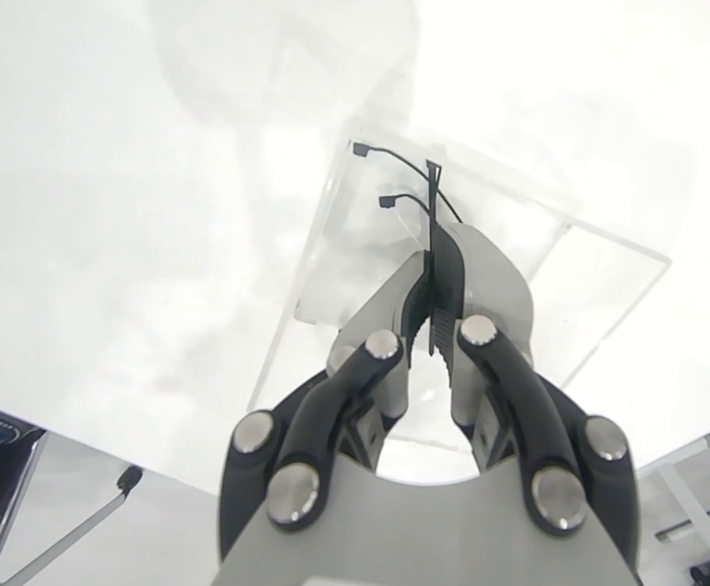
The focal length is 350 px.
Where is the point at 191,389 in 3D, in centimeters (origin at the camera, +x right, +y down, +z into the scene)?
(-6.8, 4.0, 18.0)

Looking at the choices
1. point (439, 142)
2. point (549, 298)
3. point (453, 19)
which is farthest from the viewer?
point (549, 298)

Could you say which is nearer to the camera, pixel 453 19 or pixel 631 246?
pixel 453 19

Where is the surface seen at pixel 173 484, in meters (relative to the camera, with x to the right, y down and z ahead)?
(-0.584, 0.634, 1.459)

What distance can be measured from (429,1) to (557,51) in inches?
1.65

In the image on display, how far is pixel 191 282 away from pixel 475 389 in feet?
0.369

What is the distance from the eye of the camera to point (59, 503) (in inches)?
60.59

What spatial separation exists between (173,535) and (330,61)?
1.944 m

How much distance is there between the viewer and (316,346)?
163mm

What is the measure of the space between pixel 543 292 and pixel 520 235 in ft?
0.104

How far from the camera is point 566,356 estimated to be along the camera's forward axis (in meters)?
0.160

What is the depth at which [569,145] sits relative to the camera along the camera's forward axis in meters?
0.103

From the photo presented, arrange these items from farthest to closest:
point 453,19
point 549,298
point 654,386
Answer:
point 654,386
point 549,298
point 453,19

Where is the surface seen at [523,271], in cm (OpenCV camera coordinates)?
(7.0, -0.9, 13.4)

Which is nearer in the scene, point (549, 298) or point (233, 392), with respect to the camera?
point (549, 298)

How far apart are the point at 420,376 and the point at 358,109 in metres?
0.121

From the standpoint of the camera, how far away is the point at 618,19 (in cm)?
8.1

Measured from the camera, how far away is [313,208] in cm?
12.6

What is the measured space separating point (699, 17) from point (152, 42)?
161 mm

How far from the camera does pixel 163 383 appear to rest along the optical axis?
17.9 centimetres

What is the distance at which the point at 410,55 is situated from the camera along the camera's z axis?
94 mm

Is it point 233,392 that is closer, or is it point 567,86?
point 567,86

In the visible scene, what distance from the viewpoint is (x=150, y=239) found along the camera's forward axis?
0.137 meters
